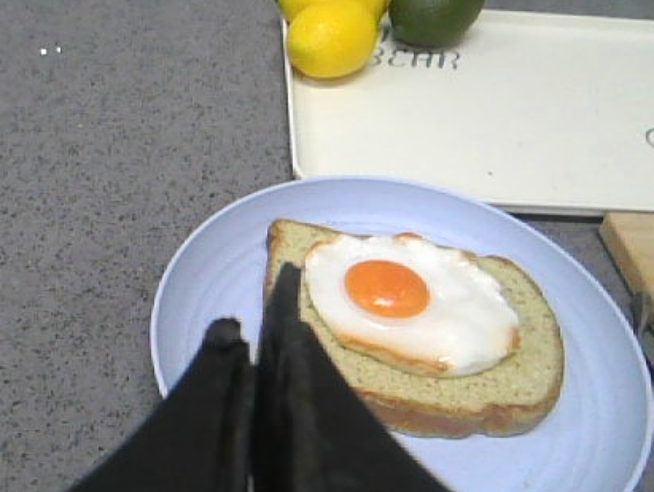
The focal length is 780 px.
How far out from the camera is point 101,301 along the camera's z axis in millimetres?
390

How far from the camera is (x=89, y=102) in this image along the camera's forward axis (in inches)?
20.51

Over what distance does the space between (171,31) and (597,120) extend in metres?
0.331

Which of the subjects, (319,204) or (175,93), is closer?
(319,204)

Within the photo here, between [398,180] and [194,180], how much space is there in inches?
4.87

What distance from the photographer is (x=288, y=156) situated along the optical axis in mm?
504

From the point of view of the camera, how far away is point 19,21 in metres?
0.591

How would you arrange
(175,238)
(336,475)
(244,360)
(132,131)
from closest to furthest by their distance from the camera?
(336,475) → (244,360) → (175,238) → (132,131)

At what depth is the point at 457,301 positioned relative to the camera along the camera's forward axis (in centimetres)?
37.5

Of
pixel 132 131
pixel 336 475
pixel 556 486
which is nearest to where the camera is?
pixel 336 475

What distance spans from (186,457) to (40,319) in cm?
32.4

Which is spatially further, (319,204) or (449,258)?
(319,204)

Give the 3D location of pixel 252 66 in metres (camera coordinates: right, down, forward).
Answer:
(-0.057, -0.136, 0.583)

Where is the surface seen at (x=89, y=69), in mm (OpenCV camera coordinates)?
(-172, -128, 552)

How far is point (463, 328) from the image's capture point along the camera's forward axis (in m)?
0.363

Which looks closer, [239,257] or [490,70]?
[239,257]

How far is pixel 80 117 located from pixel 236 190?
4.98 inches

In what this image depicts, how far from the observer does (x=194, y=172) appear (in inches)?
18.81

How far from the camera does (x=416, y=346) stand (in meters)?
0.354

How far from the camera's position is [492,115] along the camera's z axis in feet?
1.865

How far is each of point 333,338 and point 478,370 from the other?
65 mm

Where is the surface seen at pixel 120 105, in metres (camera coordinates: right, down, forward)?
(-0.142, -0.096, 0.522)

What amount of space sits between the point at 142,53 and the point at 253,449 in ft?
1.691
